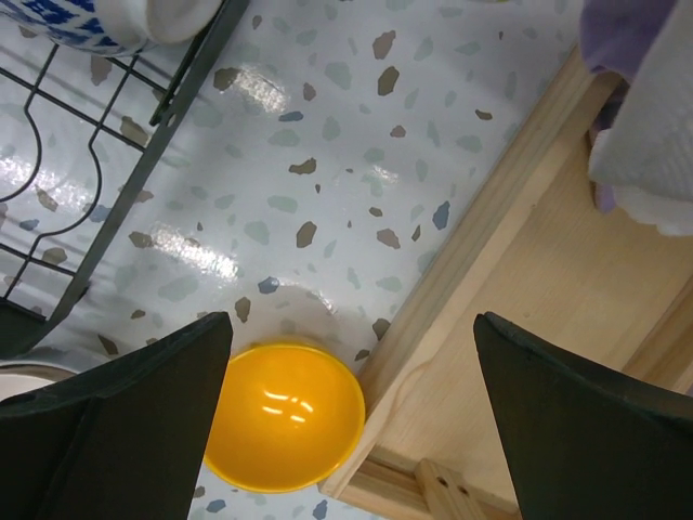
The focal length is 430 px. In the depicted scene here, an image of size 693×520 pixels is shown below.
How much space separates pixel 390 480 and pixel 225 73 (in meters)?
0.324

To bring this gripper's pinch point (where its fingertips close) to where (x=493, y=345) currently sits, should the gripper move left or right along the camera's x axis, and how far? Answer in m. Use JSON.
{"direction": "right", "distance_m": 0.044}

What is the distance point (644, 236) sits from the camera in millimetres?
354

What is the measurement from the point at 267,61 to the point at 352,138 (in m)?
0.073

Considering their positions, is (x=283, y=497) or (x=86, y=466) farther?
(x=283, y=497)

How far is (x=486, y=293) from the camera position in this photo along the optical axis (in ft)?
1.116

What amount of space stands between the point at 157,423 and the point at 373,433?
22.5cm

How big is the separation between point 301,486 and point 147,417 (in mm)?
232

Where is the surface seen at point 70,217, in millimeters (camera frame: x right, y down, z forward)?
(-184, -32, 273)

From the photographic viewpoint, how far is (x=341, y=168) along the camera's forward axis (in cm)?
29.8

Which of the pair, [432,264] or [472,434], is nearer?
[432,264]

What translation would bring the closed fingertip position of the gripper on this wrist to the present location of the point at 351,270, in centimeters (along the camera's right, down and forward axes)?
(-0.1, -1.5, 17.0)

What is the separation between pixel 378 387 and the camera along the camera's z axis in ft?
0.995

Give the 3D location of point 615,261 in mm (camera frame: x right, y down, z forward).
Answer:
(219, -4, 356)

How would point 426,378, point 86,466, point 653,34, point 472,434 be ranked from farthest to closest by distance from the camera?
point 472,434 → point 426,378 → point 653,34 → point 86,466

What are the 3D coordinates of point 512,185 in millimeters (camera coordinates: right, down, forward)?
(105, -54, 283)

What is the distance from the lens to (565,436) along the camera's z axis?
0.278ft

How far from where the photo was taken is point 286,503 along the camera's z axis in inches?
14.28

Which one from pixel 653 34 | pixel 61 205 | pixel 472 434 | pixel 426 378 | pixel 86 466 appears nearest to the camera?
pixel 86 466

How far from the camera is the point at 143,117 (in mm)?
266

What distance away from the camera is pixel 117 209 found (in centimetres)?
27.5

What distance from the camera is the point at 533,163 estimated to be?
0.903 ft

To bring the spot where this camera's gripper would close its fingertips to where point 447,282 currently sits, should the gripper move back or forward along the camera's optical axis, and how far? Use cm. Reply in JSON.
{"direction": "forward", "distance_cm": 14.4}

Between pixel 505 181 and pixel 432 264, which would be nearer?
pixel 505 181

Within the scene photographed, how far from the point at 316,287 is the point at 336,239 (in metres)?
0.039

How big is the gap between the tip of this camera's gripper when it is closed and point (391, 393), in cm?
16.1
